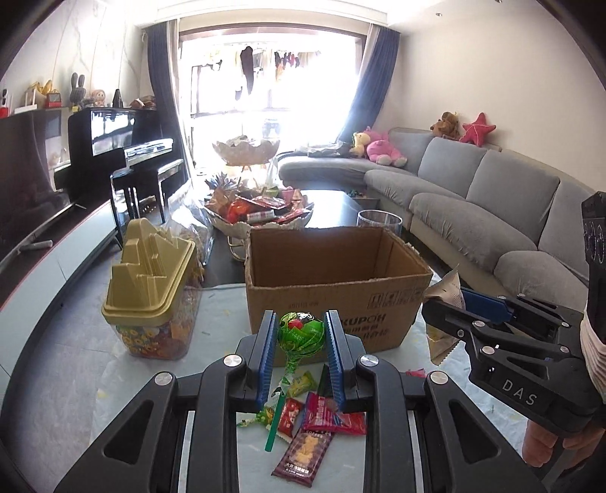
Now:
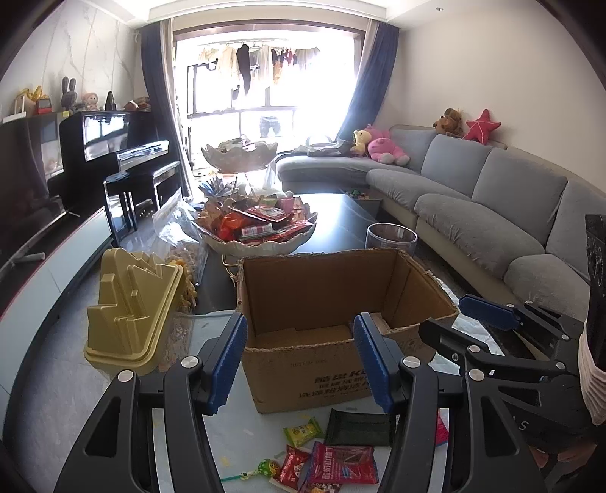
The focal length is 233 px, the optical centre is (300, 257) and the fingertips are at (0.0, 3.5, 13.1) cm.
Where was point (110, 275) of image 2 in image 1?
[135, 239]
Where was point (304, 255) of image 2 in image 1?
[301, 228]
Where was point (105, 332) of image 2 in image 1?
[127, 288]
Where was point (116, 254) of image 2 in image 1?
[141, 222]
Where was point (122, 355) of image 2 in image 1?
[140, 307]
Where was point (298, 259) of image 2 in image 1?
[296, 231]
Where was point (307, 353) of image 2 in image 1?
[302, 294]
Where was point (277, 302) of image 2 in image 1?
[277, 270]
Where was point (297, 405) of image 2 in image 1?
[294, 361]
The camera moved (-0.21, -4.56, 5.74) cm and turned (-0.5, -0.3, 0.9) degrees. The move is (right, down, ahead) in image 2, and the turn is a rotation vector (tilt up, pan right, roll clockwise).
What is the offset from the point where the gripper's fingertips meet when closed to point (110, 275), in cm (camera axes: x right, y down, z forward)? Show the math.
Same point in image 1: (135, 239)
Lens distortion: too large to triangulate
Depth by eye ≈ 21.8 cm
Right of the camera ≈ -23.5 cm
Down from the camera ≈ 2.1 cm
Offset = (right, down, depth) - fingertips = (-23.5, 2.1, 21.8) - (0.0, 3.5, 13.1) = (-23.5, -1.4, 8.7) cm
If I closed now, would that point be between the fingertips? no
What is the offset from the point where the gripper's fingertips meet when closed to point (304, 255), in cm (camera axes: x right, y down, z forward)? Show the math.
Same point in image 1: (301, 228)
Lens distortion: small
With the camera's turn undone = (301, 228) rotated by (0.5, 0.3, -0.9) degrees = (302, 226)
Disparity in y = 226 - 255 = -29 px
Pixels from centre = 226 - 257 = -31 px
Depth = (focal length · move down - pixels from centre · move ahead) / disparity = (233 · (-4.56) - (-31) · 5.74) / (-29) = (-1062.48 - (-177.94)) / (-29) = -884.54 / (-29) = 30.5 cm
Right of the camera = (x - centre x) · depth / focal length = (304 - 300) · 30.5 / 233 = 0.5 cm
Down from the camera = (y - centre y) · depth / focal length = (255 - 257) · 30.5 / 233 = -0.3 cm
Offset = (right, down, depth) - fingertips = (0.5, -0.3, 30.5) - (0.0, 3.5, 13.1) = (0.5, -3.8, 17.4) cm
If I closed now, would that point be between the fingertips? no
